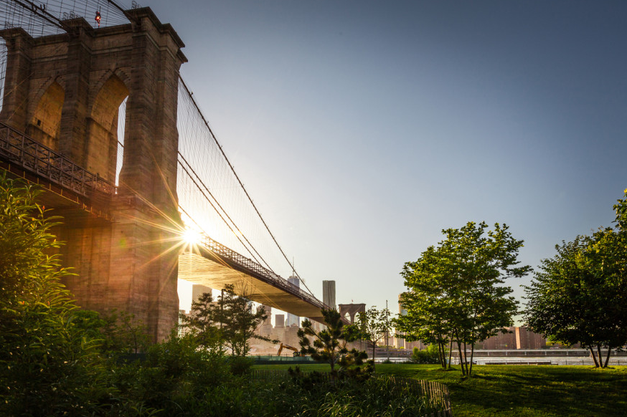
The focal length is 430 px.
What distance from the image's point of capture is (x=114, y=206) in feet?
88.3

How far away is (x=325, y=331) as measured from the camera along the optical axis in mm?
15924

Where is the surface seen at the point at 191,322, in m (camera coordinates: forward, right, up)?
(45.90, -12.93, -12.17)

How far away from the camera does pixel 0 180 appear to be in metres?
6.64

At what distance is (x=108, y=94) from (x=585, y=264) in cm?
3406

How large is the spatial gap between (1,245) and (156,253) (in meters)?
23.1

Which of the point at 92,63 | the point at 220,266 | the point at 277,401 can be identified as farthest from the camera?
the point at 220,266

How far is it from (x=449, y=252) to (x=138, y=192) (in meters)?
19.9

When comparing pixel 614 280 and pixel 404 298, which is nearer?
pixel 614 280

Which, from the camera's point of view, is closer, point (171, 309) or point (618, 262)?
point (618, 262)

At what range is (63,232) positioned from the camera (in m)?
28.2

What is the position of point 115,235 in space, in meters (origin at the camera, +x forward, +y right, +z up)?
(26.84, -12.34, -1.68)

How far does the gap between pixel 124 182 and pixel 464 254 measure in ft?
71.5

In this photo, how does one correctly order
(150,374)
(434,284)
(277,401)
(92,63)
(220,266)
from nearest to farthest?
1. (150,374)
2. (277,401)
3. (434,284)
4. (92,63)
5. (220,266)

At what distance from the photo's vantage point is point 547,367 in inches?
1117

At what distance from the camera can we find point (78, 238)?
27969 millimetres

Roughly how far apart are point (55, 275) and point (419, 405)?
35.3ft

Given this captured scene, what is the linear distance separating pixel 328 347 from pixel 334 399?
11.8 feet

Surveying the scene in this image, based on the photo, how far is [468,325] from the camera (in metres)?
23.3

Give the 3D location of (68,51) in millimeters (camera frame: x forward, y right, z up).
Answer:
(31410, -17850, 11420)

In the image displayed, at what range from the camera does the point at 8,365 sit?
577 centimetres

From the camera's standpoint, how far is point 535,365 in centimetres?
3052
